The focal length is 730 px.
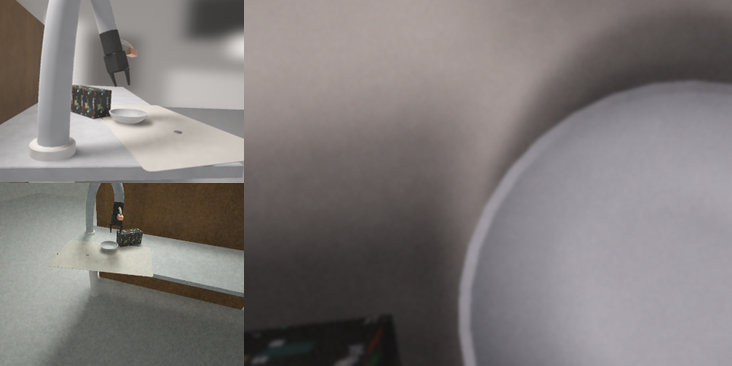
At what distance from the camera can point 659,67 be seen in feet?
0.73

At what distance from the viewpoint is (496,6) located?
22.3 cm

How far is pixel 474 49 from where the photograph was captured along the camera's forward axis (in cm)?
22.4

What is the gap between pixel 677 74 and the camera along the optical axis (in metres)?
0.22

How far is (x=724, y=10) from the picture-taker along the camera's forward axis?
0.22m

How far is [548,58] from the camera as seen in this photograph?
0.22m

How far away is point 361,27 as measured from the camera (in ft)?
0.74
